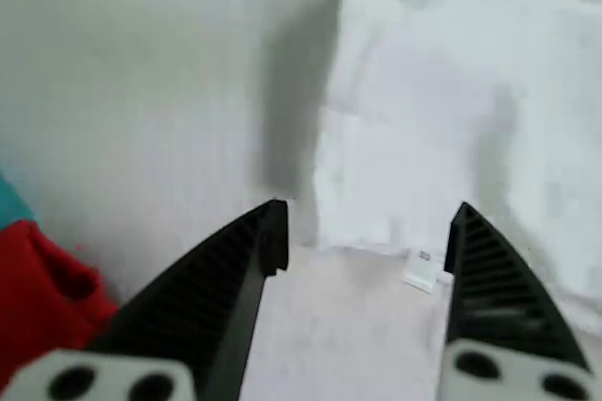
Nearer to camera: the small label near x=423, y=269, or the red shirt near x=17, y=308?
The red shirt
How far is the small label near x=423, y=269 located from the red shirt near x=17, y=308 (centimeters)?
16 centimetres
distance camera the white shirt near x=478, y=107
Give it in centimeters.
21 centimetres
